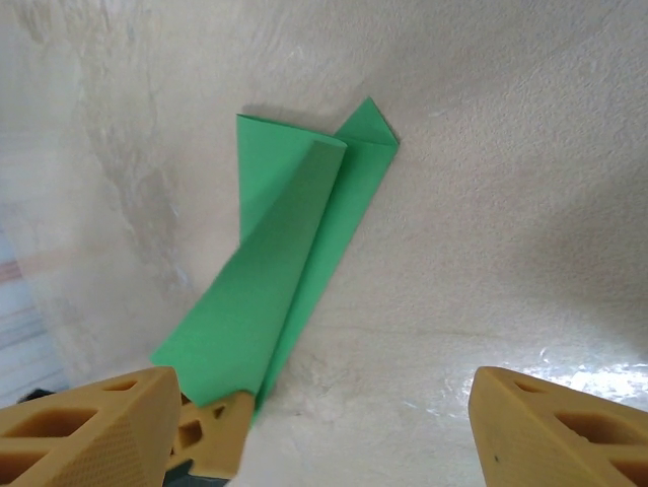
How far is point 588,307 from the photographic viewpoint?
4.02 inches

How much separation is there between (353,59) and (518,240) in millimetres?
75

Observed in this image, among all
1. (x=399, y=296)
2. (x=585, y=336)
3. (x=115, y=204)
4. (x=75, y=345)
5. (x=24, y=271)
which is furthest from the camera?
(x=24, y=271)

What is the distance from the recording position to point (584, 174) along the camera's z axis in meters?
0.094

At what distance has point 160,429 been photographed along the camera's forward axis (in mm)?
85

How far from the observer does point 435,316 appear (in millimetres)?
134

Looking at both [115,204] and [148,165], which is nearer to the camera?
[148,165]

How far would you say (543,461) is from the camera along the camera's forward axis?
6.5 cm

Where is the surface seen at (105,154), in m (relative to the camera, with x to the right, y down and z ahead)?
(-0.154, -0.063, 0.280)

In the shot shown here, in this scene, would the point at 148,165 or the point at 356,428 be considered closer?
the point at 356,428

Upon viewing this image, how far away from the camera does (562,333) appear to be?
0.108m

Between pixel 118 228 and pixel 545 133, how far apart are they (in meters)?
0.295

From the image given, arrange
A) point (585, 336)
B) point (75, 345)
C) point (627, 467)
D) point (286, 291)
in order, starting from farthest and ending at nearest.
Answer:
point (75, 345) > point (286, 291) > point (585, 336) > point (627, 467)

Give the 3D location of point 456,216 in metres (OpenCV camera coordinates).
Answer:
(0.040, -0.008, 0.119)

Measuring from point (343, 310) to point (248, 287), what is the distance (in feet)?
0.129

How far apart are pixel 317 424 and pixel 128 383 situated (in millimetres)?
136

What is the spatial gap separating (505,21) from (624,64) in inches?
1.10

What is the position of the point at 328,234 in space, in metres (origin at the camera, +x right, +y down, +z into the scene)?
(0.002, -0.003, 0.155)

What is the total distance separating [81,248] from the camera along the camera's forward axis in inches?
14.91

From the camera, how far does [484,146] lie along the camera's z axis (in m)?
0.108

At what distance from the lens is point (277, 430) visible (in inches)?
8.93

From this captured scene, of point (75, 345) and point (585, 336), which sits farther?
point (75, 345)
